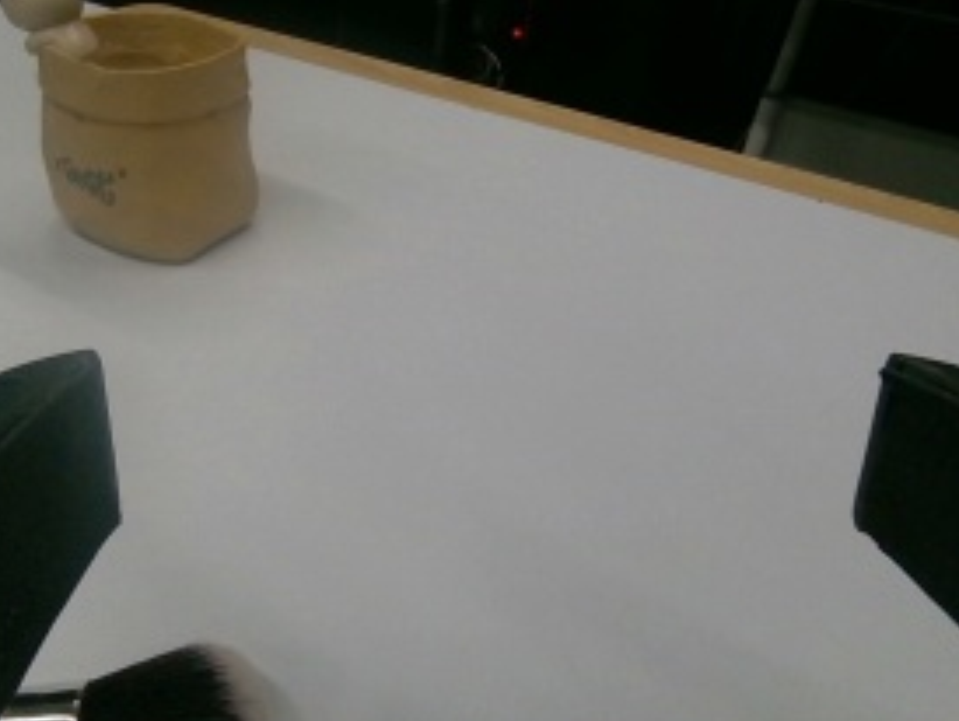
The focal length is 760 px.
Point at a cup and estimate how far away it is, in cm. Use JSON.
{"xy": [148, 138], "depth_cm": 26.8}
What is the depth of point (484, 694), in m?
0.168
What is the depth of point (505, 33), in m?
1.956
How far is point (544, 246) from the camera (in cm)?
33.1
